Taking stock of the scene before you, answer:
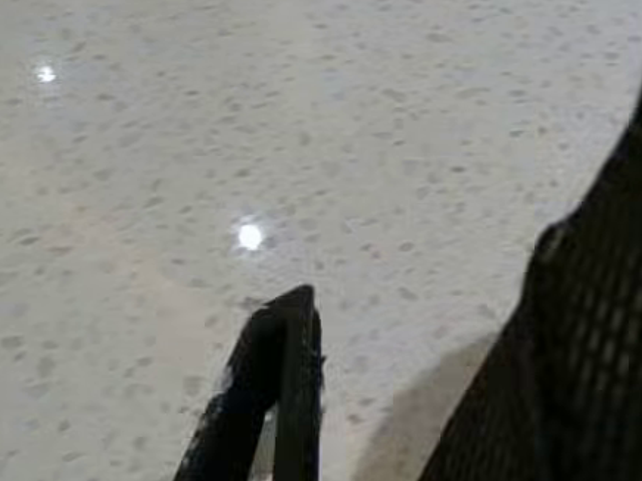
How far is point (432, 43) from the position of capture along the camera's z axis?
27.6 cm

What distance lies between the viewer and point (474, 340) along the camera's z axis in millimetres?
214

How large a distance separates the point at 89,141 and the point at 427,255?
9.1 cm

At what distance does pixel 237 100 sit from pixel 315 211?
0.043 meters

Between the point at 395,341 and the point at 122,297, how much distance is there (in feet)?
0.206

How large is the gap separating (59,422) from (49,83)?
0.103 metres

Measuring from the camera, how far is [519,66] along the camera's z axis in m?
0.270

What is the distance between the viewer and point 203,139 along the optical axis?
25.0 cm

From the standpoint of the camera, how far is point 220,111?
25.7 cm

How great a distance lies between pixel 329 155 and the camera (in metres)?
0.248

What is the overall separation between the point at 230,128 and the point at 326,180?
30 mm

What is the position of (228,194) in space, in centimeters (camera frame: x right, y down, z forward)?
(-2.2, -1.1, 23.9)

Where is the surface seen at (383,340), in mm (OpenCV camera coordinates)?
(14, 23, 213)

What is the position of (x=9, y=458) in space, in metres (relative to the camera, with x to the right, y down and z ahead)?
(-0.063, 0.045, 0.192)

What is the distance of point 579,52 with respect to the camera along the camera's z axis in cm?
27.5

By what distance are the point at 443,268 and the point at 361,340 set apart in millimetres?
29

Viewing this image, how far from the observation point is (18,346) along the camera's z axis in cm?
20.9

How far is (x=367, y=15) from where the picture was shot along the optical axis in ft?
0.927
